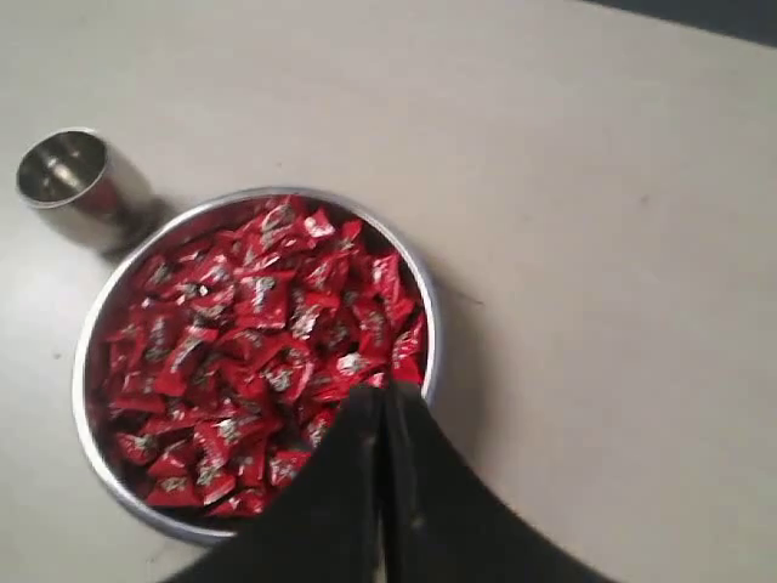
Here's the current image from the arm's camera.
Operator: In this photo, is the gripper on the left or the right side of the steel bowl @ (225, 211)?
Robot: right
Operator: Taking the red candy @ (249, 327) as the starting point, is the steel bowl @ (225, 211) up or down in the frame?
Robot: up
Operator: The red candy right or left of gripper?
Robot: left
